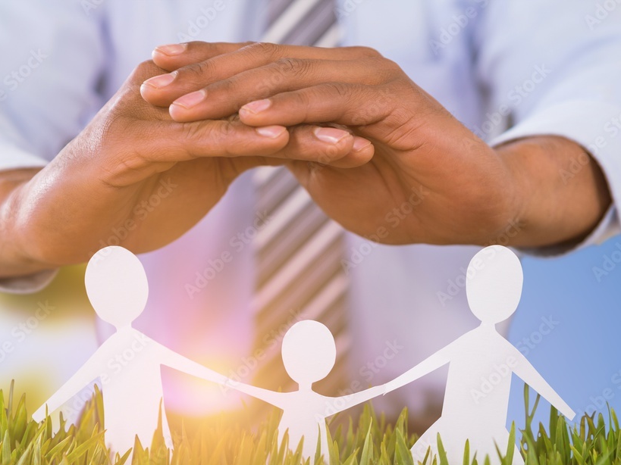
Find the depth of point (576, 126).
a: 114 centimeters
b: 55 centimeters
b
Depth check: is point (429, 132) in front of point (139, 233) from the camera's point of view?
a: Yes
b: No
a
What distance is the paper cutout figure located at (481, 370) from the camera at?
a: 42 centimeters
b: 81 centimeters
a
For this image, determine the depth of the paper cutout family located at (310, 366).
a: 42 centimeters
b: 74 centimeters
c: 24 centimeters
a
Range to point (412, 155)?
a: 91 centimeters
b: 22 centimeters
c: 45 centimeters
c
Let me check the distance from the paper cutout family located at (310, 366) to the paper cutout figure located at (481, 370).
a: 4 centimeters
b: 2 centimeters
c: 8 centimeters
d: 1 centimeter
c
